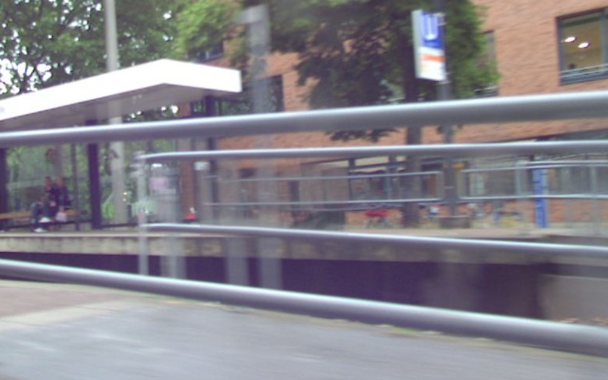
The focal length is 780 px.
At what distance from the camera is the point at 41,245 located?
50.6 ft

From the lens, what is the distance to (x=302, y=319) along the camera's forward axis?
10999 mm

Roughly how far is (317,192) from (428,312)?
3.35 metres

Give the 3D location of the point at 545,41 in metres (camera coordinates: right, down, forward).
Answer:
(7.72, -4.75, 27.85)

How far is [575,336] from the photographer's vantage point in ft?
30.8

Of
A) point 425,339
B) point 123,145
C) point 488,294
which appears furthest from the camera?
point 123,145

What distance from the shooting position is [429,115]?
2013cm

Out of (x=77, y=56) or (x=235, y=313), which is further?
(x=77, y=56)

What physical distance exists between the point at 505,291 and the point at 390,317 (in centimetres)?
167

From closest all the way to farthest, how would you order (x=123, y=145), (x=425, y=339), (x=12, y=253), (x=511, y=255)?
1. (x=425, y=339)
2. (x=511, y=255)
3. (x=12, y=253)
4. (x=123, y=145)

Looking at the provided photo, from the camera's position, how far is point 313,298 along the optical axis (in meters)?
12.8

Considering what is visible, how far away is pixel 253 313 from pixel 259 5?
24.8ft

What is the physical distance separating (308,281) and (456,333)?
3.37 metres

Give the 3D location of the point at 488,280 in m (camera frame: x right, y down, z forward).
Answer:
(2.45, 1.21, 11.33)

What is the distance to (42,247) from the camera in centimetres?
1542

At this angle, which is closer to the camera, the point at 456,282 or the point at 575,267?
the point at 575,267

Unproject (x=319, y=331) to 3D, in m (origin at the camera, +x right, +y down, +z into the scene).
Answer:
(0.15, 1.63, 9.39)

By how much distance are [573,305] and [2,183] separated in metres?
14.2

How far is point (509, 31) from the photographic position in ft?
93.3

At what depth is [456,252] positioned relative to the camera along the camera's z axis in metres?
10.8

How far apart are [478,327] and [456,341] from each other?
5.22ft

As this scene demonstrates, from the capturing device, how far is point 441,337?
859 centimetres

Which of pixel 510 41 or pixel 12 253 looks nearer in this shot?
pixel 12 253
